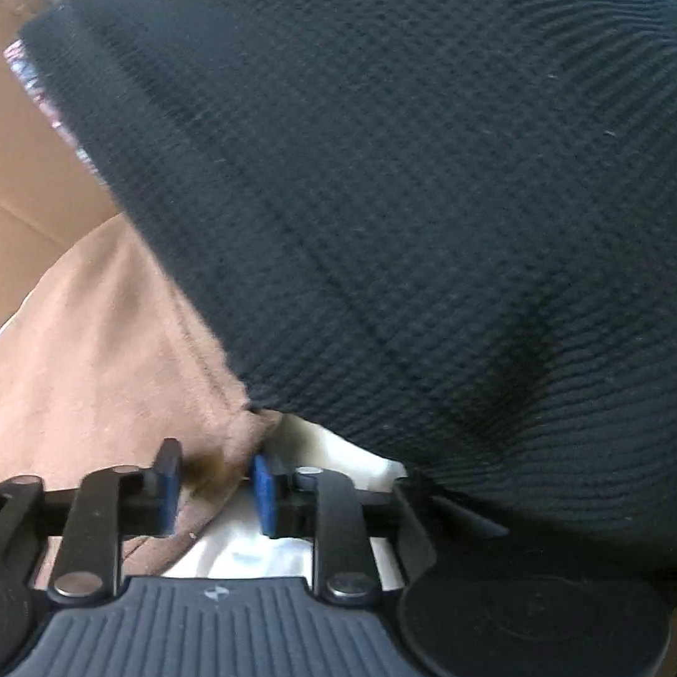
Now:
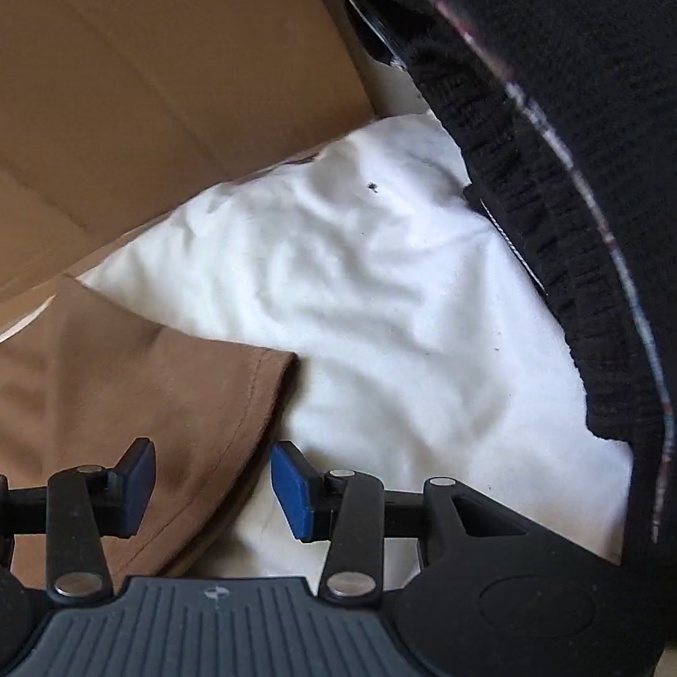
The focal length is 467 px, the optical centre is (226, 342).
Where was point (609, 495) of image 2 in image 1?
hidden
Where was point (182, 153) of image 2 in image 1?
[32, 243]
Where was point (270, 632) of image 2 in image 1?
on the gripper
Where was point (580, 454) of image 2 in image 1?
hidden
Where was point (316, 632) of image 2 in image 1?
on the gripper
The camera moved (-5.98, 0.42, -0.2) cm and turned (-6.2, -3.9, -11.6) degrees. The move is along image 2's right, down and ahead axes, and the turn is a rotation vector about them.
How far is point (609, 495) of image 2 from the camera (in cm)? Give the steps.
Match in image 1: hidden, so can't triangulate
Estimated depth ≈ 9.7 cm
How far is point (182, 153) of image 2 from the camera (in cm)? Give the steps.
Match in image 1: (32, 243)
Lens distortion: too large to triangulate
Estimated depth ≈ 27.8 cm
